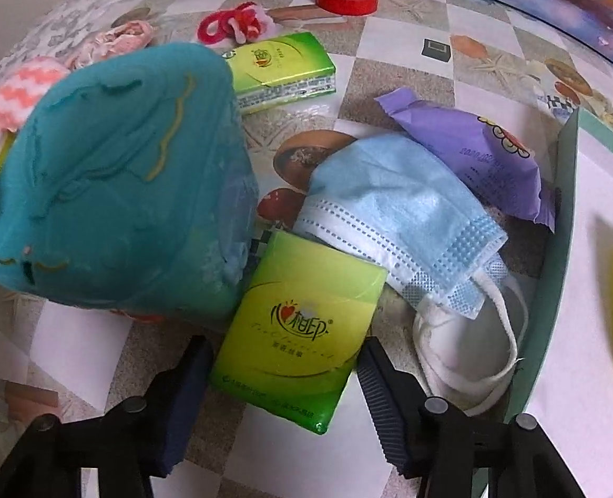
What's the z-distance of the point at [410, 86] from the camera? Round it. Write numbers in words.
Seventeen centimetres.
Straight-line distance, the point at [368, 234] to the point at [410, 86]? Round it. Write numbers in words.
Twelve centimetres.
Where along the depth axis is the point at [368, 234], counting from the camera? Round it. Write numbers in words.
Twelve centimetres.
Depth of the point at [348, 50] from the viewer? Round it. Write numbers in words.
Nineteen centimetres.
What's the z-distance of the point at [126, 168] from the camera? Round it. Write numbers in words.
Six centimetres.
How far are the point at [432, 266] and the point at [126, 168] from each other? Round it. Write numbers in words.
Ten centimetres.
